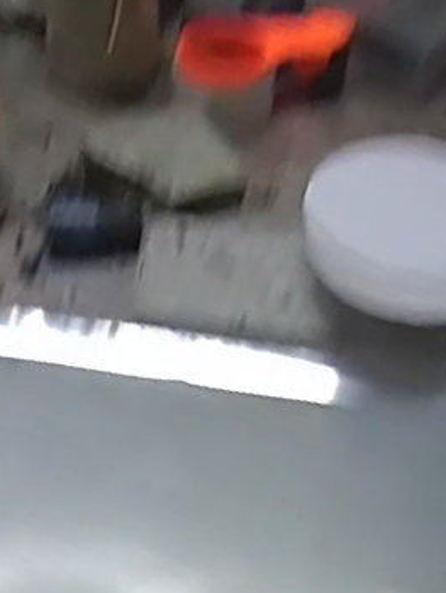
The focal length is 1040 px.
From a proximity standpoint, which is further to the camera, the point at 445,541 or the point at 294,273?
the point at 294,273

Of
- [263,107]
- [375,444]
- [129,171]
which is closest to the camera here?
[375,444]

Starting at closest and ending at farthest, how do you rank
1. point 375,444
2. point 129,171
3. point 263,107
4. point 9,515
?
point 9,515 → point 375,444 → point 129,171 → point 263,107

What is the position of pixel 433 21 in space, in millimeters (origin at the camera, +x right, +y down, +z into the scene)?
(183, -240, 950)

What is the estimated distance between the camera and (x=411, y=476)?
668 millimetres

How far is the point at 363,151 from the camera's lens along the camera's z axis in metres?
0.754

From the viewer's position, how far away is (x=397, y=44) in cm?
95.3

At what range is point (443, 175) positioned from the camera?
0.739m

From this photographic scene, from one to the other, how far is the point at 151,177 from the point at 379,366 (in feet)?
0.797

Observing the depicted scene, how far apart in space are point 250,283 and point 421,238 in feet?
0.399

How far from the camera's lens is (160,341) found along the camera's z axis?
72.3 cm

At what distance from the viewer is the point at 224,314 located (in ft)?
2.393

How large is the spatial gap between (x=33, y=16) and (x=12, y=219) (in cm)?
27.4

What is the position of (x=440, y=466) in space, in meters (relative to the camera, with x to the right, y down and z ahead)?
(0.139, 0.110, 0.673)

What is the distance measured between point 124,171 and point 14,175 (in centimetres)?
9.9

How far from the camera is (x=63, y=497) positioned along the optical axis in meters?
0.637

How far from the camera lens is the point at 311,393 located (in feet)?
2.301

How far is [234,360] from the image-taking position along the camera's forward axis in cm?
71.3

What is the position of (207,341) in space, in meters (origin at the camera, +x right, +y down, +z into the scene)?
(-0.011, 0.031, 0.722)

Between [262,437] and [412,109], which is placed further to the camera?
[412,109]

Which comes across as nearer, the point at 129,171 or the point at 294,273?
the point at 294,273

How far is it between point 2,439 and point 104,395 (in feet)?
0.245

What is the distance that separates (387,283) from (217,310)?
0.121 m
